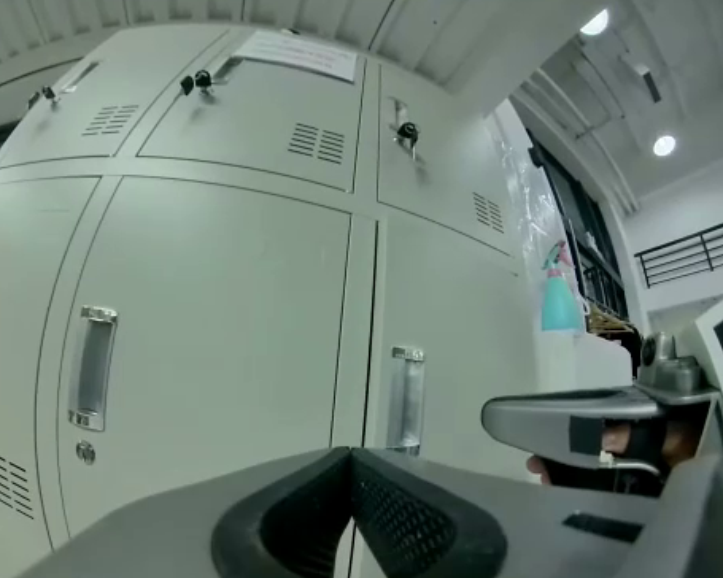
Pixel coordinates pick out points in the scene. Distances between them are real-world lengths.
1. Point (205, 288) and point (509, 278): distance? Roughly is fine.
40 cm.
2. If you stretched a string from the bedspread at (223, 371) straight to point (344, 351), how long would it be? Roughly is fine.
I can't tell, because I don't see any bedspread.
3. Find any lockers and give the pixel.
(224, 323)
